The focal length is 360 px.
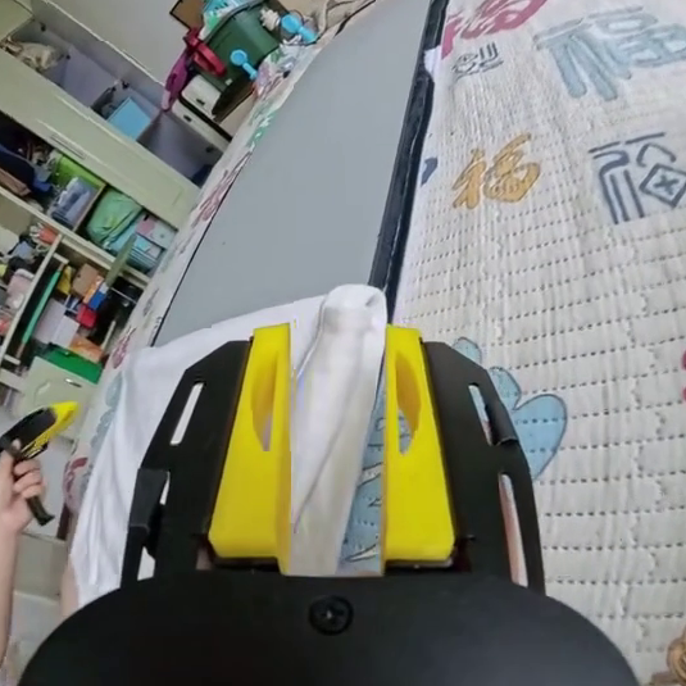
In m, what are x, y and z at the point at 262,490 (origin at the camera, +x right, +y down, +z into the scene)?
(-0.016, 0.030, 0.069)

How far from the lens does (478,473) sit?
72mm

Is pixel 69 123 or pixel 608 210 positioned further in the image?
pixel 69 123

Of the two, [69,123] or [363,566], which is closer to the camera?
[363,566]

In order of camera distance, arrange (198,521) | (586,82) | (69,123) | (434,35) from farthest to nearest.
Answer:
(69,123)
(434,35)
(586,82)
(198,521)

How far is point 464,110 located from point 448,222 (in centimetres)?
13.7

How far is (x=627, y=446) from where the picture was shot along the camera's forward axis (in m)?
0.117

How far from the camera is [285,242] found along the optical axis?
0.359 m

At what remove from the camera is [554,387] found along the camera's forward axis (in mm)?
151

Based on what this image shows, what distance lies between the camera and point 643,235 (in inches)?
5.60

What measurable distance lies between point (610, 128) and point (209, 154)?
326.3 centimetres

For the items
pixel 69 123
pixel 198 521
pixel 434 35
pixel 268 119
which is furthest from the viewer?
pixel 69 123

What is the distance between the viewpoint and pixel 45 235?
73.54 inches

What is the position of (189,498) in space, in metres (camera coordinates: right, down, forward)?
(-0.031, 0.032, 0.066)

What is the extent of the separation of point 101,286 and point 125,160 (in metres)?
0.937

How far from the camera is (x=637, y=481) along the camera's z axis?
0.109 meters

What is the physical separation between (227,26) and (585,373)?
2173mm

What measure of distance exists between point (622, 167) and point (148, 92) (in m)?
3.181

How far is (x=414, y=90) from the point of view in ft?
1.112

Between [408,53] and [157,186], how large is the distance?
2.569 meters

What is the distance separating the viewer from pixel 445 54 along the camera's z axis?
34.9cm

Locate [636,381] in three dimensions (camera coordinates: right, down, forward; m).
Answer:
(0.125, 0.017, 0.124)

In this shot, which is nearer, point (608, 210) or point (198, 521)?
point (198, 521)
